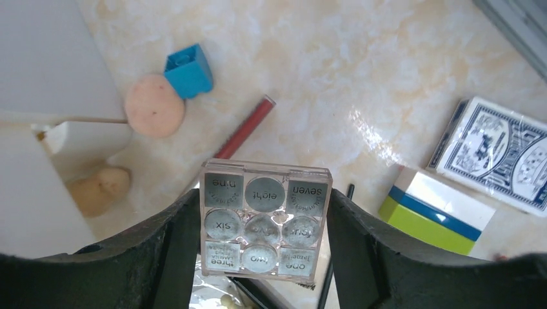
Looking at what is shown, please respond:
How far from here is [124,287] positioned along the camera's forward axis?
0.063m

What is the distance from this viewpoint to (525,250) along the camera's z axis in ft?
0.765

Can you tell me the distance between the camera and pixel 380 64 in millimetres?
237

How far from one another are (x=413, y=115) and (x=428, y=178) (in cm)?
5.9

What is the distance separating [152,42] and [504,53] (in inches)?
12.06

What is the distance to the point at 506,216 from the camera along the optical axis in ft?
0.764

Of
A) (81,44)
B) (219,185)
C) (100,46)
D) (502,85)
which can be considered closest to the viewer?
(219,185)

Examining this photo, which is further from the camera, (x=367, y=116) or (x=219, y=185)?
(x=367, y=116)

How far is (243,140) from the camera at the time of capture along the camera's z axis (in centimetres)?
24.9

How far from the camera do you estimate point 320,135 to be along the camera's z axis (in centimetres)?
24.9

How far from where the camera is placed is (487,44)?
0.225m

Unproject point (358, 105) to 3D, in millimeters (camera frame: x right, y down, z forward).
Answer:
(74, -44, 242)

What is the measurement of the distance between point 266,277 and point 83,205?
197 mm

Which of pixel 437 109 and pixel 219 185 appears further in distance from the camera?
pixel 437 109

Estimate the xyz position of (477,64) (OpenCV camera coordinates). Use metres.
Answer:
(0.168, -0.076, 0.227)

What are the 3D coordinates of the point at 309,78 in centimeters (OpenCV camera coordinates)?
(3.1, -6.9, 24.6)

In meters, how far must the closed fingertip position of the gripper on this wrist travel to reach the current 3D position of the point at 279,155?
0.109

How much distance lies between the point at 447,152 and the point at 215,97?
202mm

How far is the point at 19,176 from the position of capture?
167mm

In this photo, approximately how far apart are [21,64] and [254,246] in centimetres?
19.6

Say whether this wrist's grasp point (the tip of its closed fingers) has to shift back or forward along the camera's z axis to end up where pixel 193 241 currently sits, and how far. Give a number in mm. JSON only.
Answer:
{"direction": "back", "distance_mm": 31}

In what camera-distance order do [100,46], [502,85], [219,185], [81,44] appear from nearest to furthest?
1. [219,185]
2. [502,85]
3. [81,44]
4. [100,46]

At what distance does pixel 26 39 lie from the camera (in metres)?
0.195

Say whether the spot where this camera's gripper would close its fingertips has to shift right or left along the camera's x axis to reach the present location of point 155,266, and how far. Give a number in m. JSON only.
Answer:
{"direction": "left", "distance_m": 0.030}

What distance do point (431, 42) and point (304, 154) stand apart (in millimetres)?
141

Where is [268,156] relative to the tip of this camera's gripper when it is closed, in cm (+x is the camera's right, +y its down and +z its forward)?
(-0.1, -2.1, 10.8)

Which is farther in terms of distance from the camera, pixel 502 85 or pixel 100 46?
pixel 100 46
